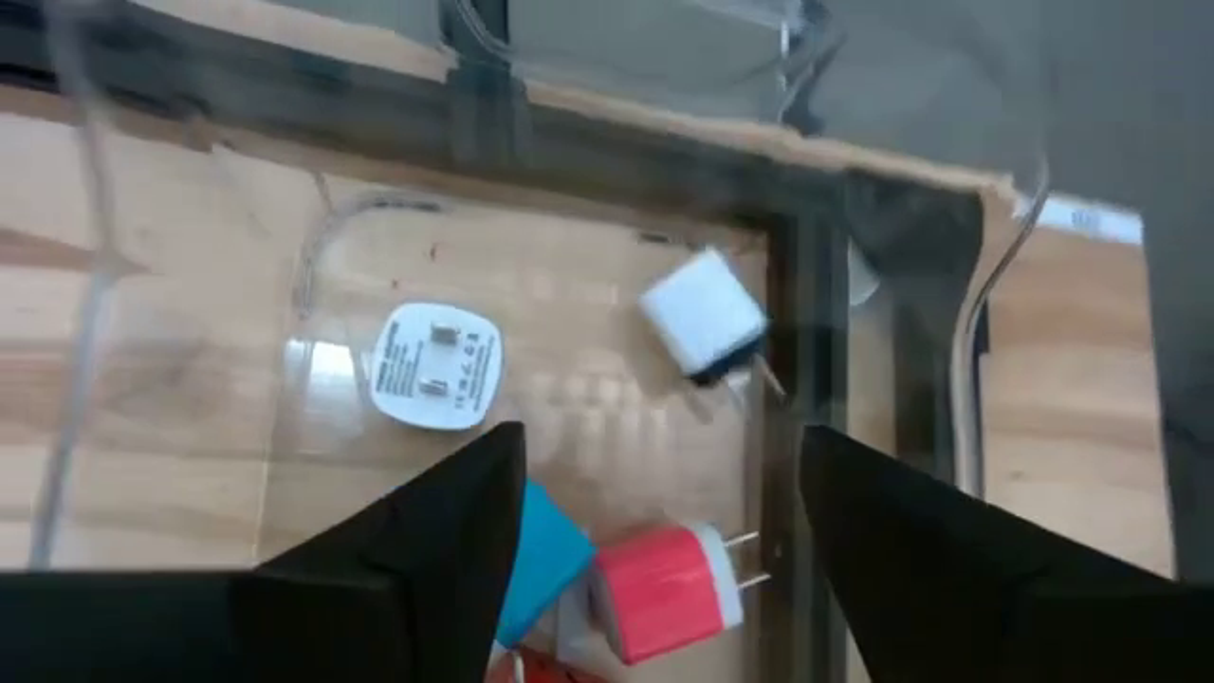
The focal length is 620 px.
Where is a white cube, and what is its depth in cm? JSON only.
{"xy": [706, 313], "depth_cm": 20.1}
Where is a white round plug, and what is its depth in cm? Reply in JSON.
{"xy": [433, 367], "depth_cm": 14.5}
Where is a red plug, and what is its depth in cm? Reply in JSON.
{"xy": [668, 587], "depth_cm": 15.8}
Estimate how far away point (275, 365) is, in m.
0.17
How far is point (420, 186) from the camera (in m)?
0.19
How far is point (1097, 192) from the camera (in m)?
0.27
